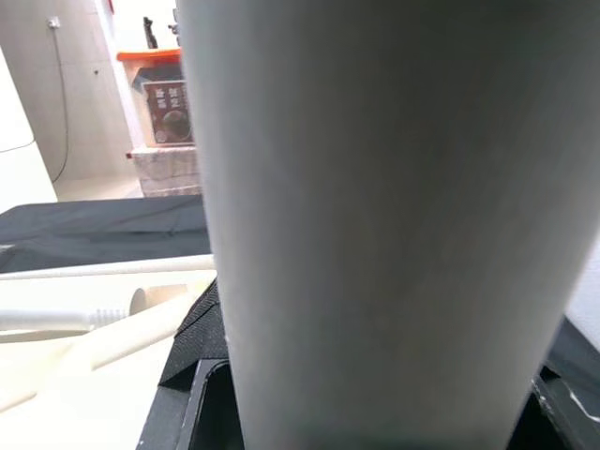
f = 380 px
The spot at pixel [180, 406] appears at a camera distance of 2.4 inches.
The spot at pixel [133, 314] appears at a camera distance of 12.7 inches.
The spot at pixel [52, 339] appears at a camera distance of 11.6 inches.
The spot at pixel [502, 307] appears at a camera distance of 1.8 inches.
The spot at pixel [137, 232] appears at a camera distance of 21.6 inches.
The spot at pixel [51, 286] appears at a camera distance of 13.7 inches.
